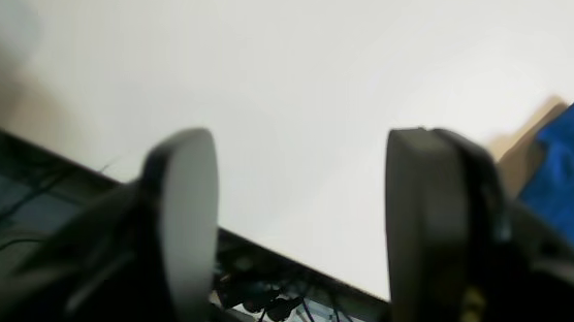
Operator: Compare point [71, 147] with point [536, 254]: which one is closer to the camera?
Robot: Point [536, 254].
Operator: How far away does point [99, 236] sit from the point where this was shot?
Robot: 83 millimeters.
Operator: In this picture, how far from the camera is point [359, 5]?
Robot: 243 millimeters.
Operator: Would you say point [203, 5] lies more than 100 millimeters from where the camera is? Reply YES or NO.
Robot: YES.
